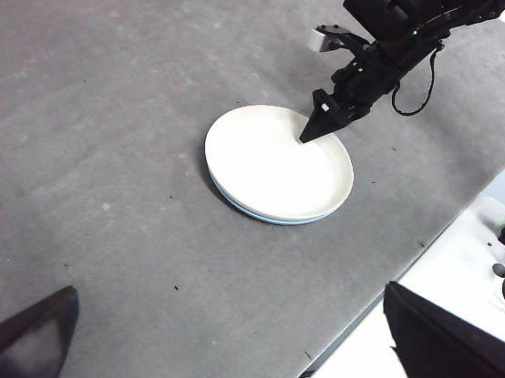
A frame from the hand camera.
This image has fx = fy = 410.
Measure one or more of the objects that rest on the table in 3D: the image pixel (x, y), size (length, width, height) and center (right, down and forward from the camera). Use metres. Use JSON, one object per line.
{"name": "white plate", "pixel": [255, 156], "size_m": [0.196, 0.187, 0.023], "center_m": [0.034, -0.034, 0.570]}

